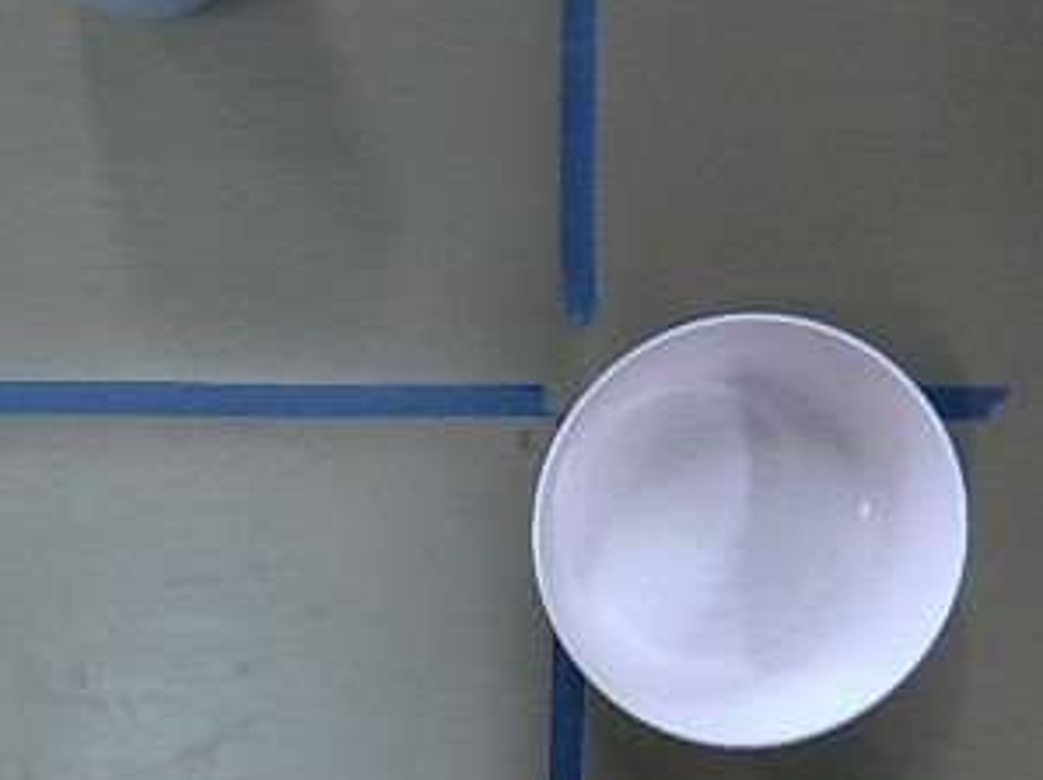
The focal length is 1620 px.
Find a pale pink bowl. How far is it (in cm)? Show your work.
Location: (750, 529)
Opposite edges: (750, 313), (750, 750)
Size in pixels = 750 - 313 = 437 px
Actual size ≈ 12.1 cm
Distance = focal length · actual size / size in pixels = 1620 · 12.1 / 437 = 44.9 cm
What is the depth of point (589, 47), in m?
0.469
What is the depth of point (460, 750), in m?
0.502
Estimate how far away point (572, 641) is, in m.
0.455
